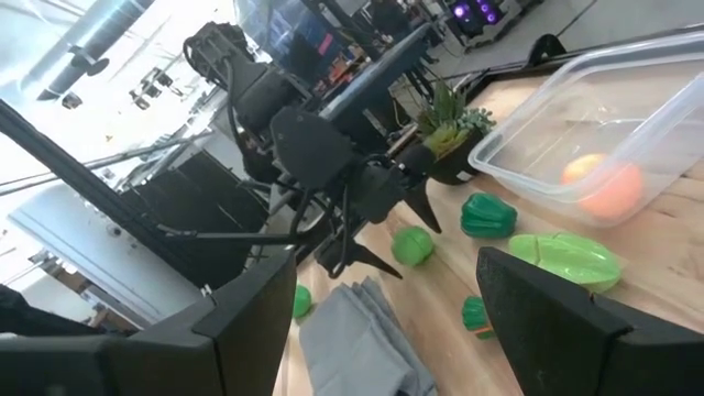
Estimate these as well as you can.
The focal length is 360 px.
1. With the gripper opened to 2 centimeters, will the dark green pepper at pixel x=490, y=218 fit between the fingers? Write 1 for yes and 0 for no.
0
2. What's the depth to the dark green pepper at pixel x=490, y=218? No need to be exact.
About 35 centimeters.
